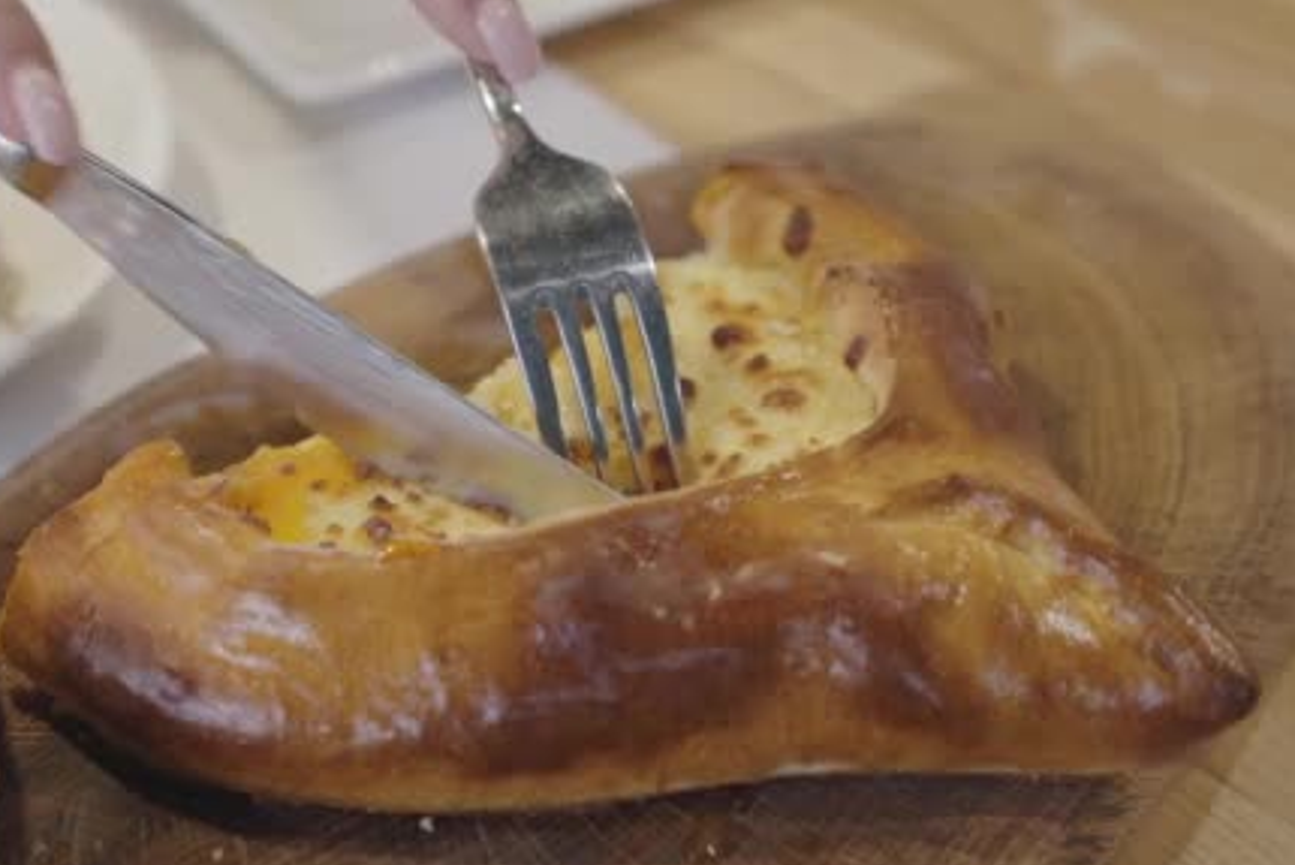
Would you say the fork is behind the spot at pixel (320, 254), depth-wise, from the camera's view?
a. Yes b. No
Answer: b
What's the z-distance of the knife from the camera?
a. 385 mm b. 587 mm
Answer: a
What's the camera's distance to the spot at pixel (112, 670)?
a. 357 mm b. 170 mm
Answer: a
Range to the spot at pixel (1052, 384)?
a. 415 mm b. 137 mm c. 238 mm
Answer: a
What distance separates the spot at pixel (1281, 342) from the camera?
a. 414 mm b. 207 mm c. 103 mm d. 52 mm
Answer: a
